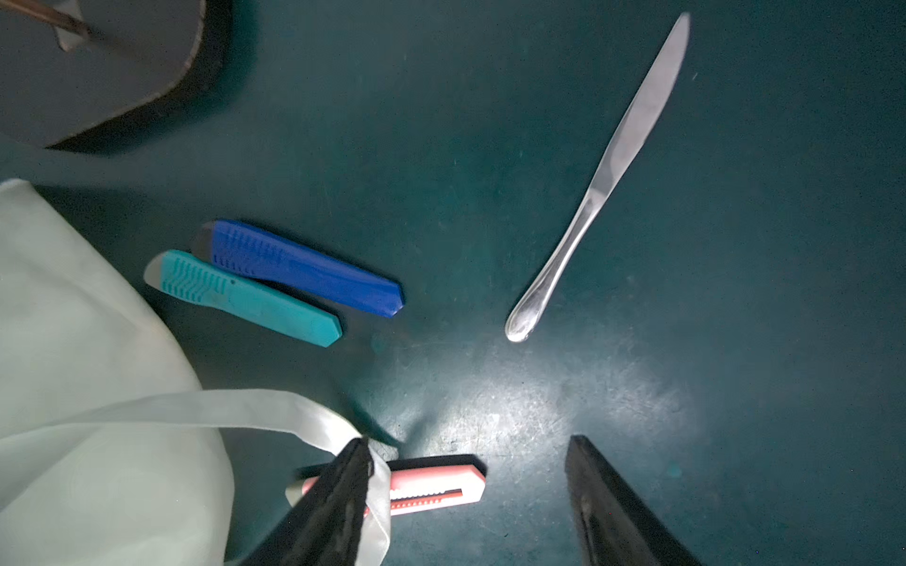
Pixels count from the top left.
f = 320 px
[request] A pointer held at the pink art knife seen at column 431, row 485 should indicate the steel table knife seen at column 603, row 176. Which way in the image does it aim horizontally, right or left?
[reply] Right
[request] Suppose the picture is rotated 180 degrees. Which side of the gripper would the steel table knife seen at column 603, row 176 then be on, left or right?
[reply] Left
